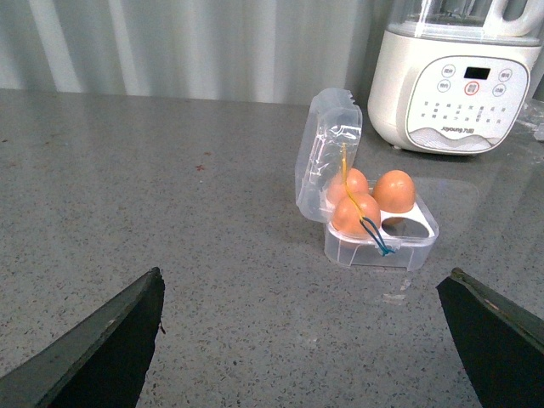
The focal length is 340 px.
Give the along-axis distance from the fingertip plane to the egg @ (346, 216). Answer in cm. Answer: 17.1 cm
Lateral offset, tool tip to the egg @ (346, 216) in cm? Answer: 5.6 cm right
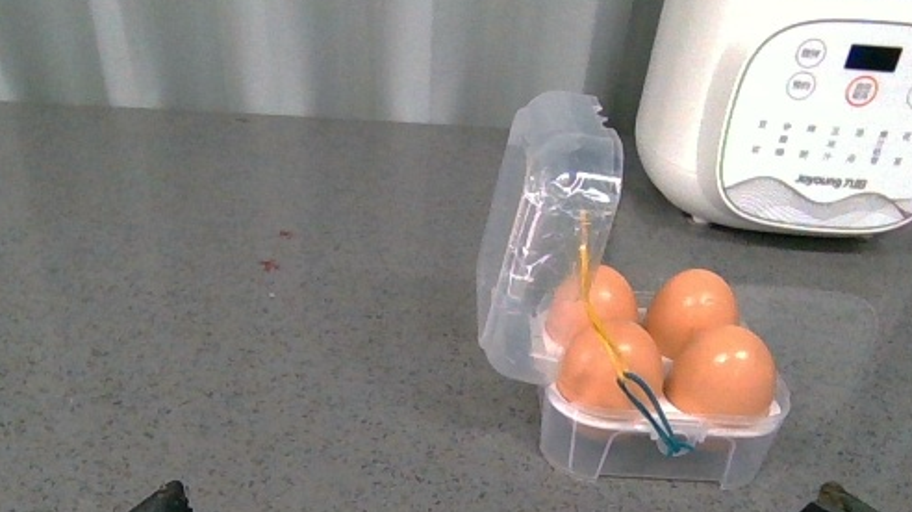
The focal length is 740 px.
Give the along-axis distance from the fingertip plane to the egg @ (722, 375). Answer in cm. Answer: 17.0 cm
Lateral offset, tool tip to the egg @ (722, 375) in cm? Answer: 10.8 cm right
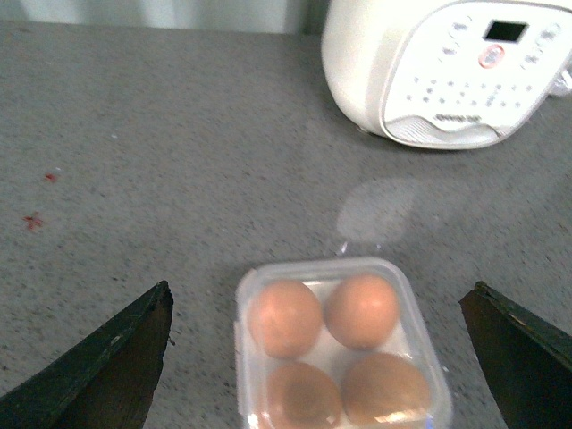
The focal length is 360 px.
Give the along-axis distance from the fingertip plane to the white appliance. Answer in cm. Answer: 23.7 cm
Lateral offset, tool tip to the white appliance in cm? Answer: 10.9 cm right
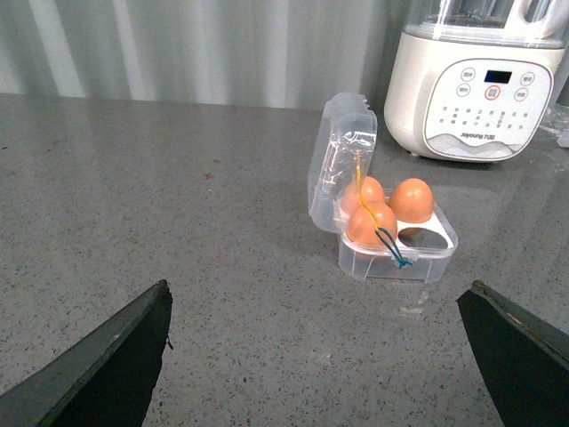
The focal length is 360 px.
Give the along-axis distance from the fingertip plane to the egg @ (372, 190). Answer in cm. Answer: 21.7 cm
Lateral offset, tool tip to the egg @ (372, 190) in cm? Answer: 7.2 cm right
